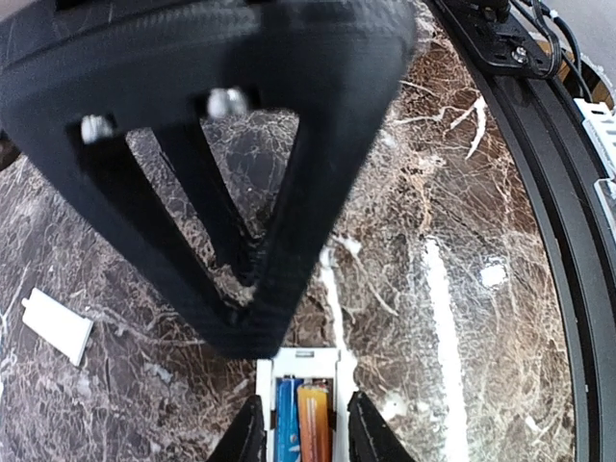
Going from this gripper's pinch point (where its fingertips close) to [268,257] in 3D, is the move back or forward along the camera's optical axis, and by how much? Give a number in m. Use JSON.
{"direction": "back", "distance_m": 0.033}

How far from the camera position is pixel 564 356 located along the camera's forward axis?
0.115 m

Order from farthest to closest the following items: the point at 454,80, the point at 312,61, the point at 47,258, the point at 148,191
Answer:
the point at 454,80, the point at 47,258, the point at 148,191, the point at 312,61

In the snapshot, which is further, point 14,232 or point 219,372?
point 14,232

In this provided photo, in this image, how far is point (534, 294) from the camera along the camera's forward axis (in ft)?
0.427

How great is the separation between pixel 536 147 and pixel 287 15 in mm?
198

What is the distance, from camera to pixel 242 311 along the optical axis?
0.241ft

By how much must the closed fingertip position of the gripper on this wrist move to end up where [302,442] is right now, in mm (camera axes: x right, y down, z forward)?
(-1, 20, 8)

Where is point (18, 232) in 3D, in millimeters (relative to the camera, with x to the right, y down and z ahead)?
(-207, 0, 182)

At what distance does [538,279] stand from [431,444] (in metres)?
0.093

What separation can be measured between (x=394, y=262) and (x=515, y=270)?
0.205 feet

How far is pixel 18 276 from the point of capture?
167 millimetres

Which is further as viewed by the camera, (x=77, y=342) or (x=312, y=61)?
(x=77, y=342)

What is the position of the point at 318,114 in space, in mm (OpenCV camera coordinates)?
(2, -15, 40)

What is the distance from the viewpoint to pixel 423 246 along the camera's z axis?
0.484ft

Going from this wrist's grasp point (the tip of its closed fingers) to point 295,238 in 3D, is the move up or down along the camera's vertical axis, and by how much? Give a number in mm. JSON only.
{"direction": "up", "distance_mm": 53}

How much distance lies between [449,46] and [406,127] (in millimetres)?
101

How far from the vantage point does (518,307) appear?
5.08 inches

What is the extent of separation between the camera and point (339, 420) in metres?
0.107

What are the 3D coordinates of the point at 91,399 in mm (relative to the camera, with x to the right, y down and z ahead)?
(-107, 86, 132)

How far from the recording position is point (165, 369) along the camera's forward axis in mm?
137

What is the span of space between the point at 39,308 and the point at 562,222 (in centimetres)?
30.7

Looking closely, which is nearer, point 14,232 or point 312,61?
point 312,61

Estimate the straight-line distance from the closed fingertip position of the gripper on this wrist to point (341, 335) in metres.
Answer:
0.047

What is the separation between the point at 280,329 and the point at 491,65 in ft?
0.738

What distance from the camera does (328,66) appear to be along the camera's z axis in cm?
3.6

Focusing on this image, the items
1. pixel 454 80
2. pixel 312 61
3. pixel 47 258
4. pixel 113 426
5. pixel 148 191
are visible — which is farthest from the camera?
pixel 454 80
